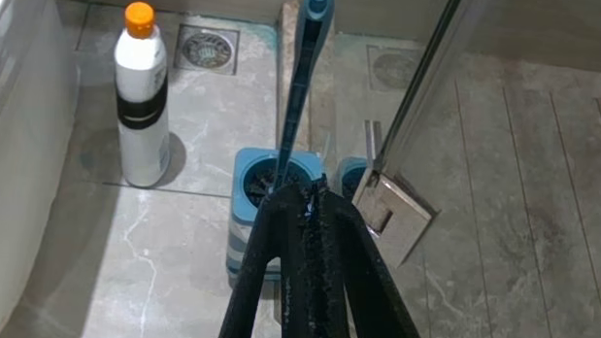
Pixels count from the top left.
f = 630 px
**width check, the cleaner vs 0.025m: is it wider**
Yes

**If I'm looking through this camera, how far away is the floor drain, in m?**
1.009

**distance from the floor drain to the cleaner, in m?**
0.320

